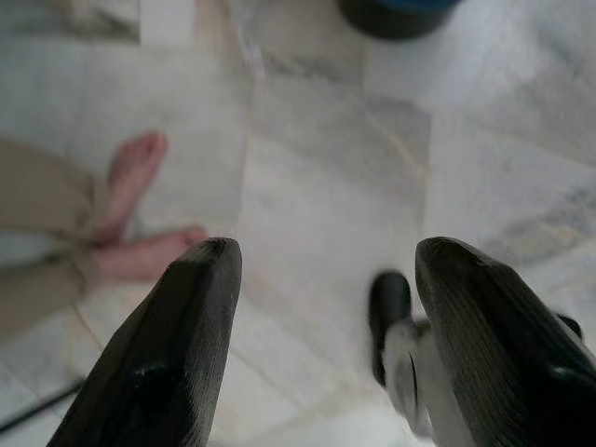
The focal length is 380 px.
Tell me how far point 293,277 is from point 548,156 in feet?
1.59

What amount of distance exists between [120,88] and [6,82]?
1.032ft

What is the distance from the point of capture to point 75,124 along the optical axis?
81.0 cm

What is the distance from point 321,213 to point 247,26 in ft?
1.24

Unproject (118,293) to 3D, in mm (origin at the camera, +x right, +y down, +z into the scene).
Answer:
(-351, 137, 723)

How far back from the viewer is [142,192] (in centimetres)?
70.9

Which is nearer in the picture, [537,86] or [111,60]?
[537,86]

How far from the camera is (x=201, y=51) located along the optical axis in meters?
0.71

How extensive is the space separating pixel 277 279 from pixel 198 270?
0.60m

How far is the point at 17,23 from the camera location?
0.85m

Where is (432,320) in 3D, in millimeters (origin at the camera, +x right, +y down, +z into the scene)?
(34, 25, 95)

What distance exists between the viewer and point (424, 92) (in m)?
0.66

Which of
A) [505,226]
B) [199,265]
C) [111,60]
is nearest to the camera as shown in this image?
[199,265]

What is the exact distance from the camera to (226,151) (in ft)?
2.27

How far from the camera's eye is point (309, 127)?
674mm

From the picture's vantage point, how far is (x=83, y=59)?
2.686 ft

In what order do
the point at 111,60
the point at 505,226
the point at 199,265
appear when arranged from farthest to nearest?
the point at 111,60, the point at 505,226, the point at 199,265

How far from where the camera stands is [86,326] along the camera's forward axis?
738 millimetres

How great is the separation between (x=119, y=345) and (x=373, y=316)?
0.61 m

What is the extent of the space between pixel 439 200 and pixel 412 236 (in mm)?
77

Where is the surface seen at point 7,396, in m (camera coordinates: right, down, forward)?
(-0.603, 0.357, 0.771)

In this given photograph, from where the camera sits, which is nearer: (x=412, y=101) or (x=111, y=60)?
(x=412, y=101)

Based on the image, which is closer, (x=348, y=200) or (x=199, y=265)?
(x=199, y=265)
